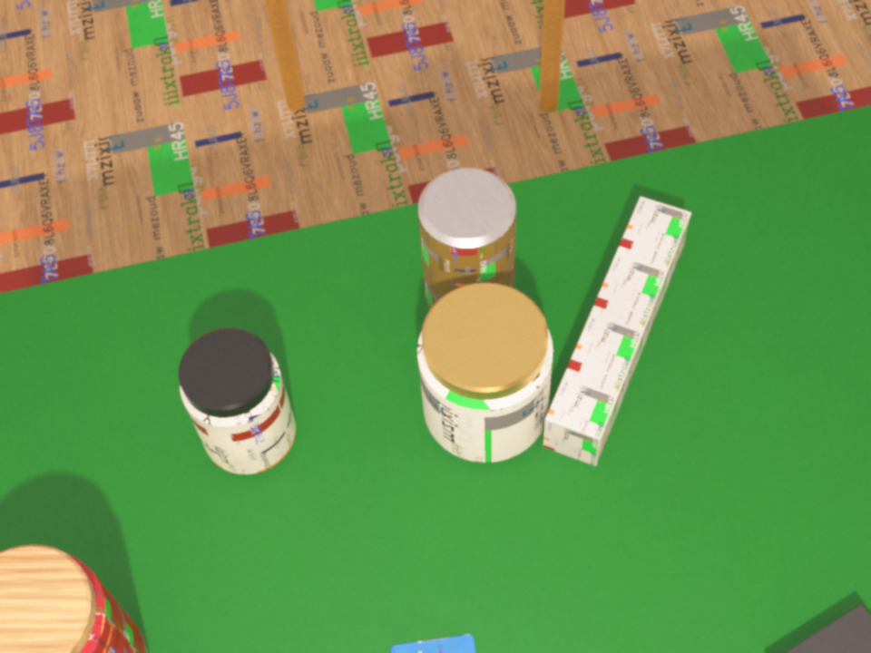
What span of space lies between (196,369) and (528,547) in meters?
0.251

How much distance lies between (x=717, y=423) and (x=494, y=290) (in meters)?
0.195

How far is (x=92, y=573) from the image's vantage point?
0.738 meters

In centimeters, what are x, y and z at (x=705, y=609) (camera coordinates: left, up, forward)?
(-17.6, -18.5, 82.7)

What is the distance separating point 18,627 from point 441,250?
0.352m

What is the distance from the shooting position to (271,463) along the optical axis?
2.890 ft

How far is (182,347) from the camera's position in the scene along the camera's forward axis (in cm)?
94.3

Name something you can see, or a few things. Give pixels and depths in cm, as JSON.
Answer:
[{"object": "can", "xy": [466, 231], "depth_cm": 83.7}, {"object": "box", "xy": [616, 332], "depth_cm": 88.2}]

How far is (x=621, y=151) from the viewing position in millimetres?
1842

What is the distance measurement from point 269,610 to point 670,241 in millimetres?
384

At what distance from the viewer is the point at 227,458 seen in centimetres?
86.3

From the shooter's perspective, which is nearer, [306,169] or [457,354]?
[457,354]

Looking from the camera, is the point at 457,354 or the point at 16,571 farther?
the point at 457,354

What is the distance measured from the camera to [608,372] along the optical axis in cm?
86.7

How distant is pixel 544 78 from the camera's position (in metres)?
1.823

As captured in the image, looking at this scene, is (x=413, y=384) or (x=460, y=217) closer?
(x=460, y=217)

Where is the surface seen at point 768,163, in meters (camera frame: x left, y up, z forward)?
(-0.265, 0.129, 1.006)

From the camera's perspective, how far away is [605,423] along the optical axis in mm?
847
